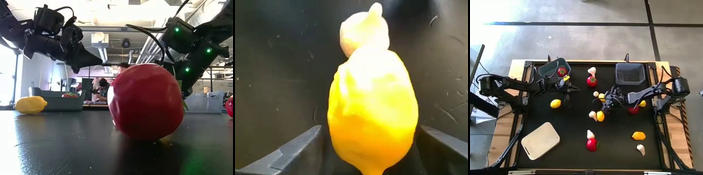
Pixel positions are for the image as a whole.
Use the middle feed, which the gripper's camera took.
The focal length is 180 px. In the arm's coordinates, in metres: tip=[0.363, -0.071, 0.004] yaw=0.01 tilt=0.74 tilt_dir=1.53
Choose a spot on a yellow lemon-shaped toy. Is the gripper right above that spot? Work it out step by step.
Yellow lemon-shaped toy: pixel (373, 126)
Spot straight below the gripper: (373, 133)
Offset right in the picture ≈ -0.005 m
Offset up in the picture ≈ -0.004 m
Picture right, in the arm's axes = (cos(yaw), sin(yaw)) = (cos(0.01), sin(0.01)) = (1.000, 0.010)
Picture up, in the arm's axes = (-sin(yaw), cos(yaw)) = (-0.010, 1.000)
Move = offset right × picture right + offset up × picture up = -0.005 × (1.000, 0.010) + (-0.004) × (-0.010, 1.000) = (-0.005, -0.004) m
Goal = tip + move = (0.363, -0.071) + (-0.005, -0.004) = (0.358, -0.075) m
Length of the move = √((-0.005)² + (-0.004)²) = 0.006 m
Lined up (within 0.02 m)? 0.006 < 0.02, so yes
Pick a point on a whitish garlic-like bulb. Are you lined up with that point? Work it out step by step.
Whitish garlic-like bulb: pixel (364, 27)
Spot straight below the gripper: (373, 133)
Offset right in the picture ≈ -0.006 m
Offset up in the picture ≈ 0.065 m
Picture right, in the arm's axes = (cos(yaw), sin(yaw)) = (cos(0.01), sin(0.01)) = (1.000, 0.010)
Picture up, in the arm's axes = (-sin(yaw), cos(yaw)) = (-0.010, 1.000)
Move = offset right × picture right + offset up × picture up = -0.006 × (1.000, 0.010) + 0.065 × (-0.010, 1.000) = (-0.007, 0.065) m
Goal = tip + move = (0.363, -0.071) + (-0.007, 0.065) = (0.356, -0.006) m
Length of the move = √((-0.007)² + 0.065²) = 0.065 m
Lined up (within 0.02 m)? 0.065 ≥ 0.02, so no
